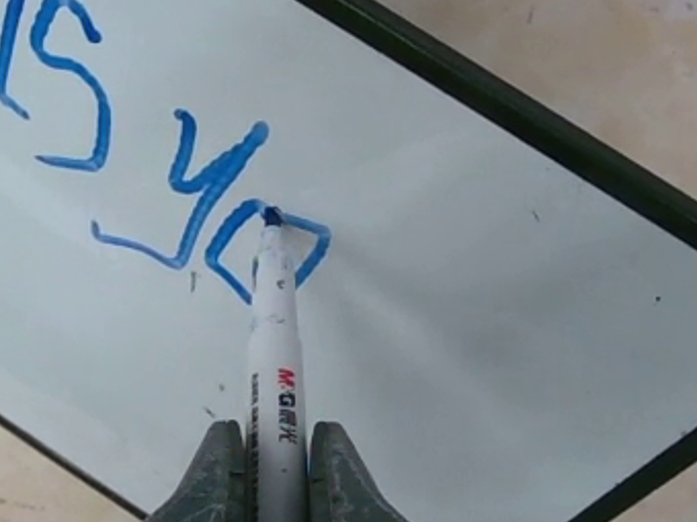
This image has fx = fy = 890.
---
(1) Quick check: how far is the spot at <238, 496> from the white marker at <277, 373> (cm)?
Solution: Straight line: 4.6 cm.
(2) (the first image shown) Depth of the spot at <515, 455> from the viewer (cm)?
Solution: Somewhere near 19.6 cm.
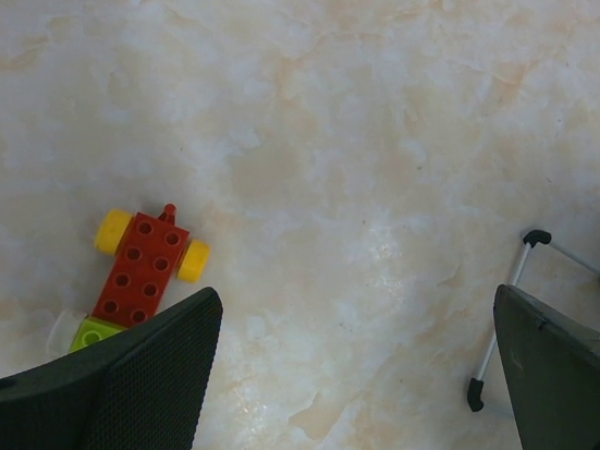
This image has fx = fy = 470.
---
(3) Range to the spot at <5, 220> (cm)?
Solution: About 29.7 cm from the camera.
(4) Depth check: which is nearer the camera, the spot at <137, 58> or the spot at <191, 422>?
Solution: The closer one is the spot at <191, 422>.
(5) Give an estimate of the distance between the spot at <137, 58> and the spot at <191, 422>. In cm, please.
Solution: 26.4 cm or so.
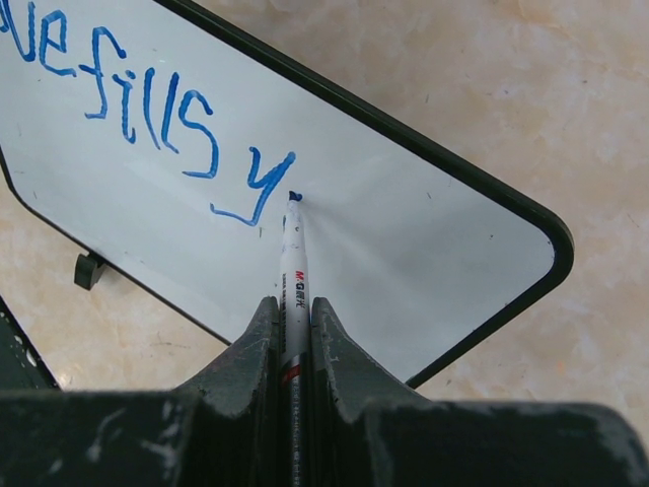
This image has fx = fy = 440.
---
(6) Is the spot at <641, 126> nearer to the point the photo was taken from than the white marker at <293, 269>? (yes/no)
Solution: No
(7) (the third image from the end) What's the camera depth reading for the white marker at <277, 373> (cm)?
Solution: It's 14.7 cm away.
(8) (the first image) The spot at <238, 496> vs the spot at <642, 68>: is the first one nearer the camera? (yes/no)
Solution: Yes
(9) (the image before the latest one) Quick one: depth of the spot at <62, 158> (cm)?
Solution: The camera is 30.6 cm from the spot at <62, 158>.
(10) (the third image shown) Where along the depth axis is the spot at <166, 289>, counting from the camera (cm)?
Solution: I'd estimate 29.4 cm.
